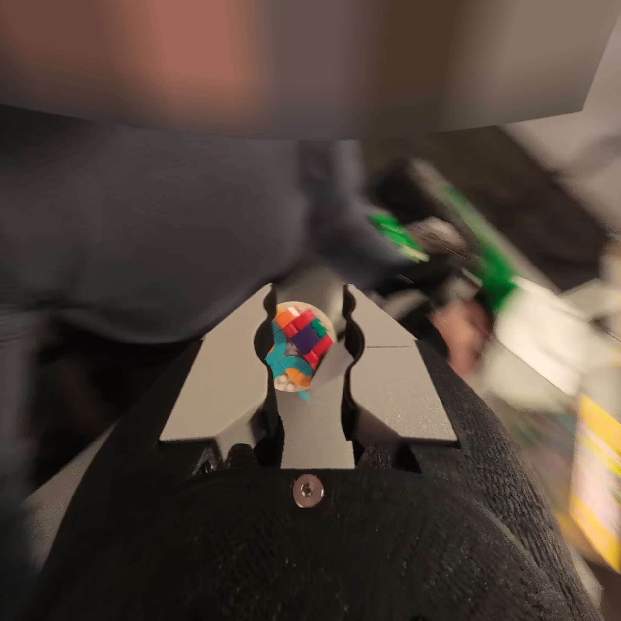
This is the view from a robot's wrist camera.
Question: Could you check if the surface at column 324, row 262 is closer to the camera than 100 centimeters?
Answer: yes

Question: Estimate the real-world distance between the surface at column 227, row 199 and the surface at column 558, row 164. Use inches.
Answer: approximately 129.2 inches

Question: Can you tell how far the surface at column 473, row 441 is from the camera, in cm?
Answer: approximately 6.2 centimeters

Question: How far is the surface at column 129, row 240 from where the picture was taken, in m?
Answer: approximately 0.225 meters

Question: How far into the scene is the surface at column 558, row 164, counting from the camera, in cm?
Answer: approximately 230.5 centimeters

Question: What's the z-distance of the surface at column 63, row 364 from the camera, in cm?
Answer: approximately 41.2 centimeters

